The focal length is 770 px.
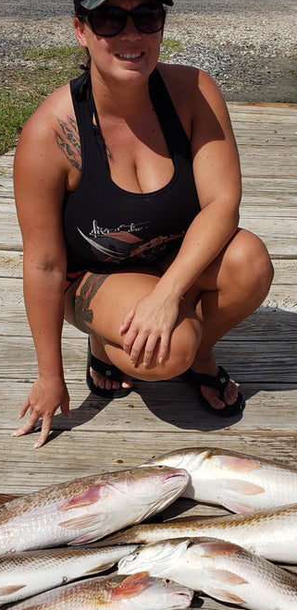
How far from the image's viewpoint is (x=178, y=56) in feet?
43.2

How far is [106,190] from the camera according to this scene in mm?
2951

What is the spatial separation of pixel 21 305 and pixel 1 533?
207 cm

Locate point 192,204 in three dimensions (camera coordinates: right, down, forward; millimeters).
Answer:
(180, -405, 3112)

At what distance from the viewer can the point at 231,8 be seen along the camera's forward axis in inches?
764

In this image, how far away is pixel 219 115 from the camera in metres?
3.12

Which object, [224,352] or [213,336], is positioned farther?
[224,352]

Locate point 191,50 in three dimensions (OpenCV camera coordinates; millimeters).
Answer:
(792, -4615, 14096)

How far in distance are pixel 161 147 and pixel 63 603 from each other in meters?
1.76

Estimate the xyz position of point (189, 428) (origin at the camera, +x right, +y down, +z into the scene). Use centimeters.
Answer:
(17, 53, 326)

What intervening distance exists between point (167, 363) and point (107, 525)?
27.3 inches

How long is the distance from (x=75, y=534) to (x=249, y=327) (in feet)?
6.44

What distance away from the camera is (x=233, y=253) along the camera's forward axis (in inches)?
123

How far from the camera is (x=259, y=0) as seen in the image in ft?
69.5

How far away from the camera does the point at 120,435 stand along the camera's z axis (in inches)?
126

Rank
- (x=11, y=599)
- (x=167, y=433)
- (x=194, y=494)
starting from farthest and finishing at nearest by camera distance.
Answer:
(x=167, y=433) → (x=194, y=494) → (x=11, y=599)

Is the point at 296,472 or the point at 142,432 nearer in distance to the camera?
the point at 296,472

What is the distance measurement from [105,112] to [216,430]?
138 cm

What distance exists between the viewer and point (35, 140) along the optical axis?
2.89m

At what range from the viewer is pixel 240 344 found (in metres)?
4.02

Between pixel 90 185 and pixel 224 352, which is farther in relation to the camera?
pixel 224 352

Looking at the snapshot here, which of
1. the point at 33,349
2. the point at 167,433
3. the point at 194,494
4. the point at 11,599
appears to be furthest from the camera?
the point at 33,349

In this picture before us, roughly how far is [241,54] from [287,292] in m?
10.7
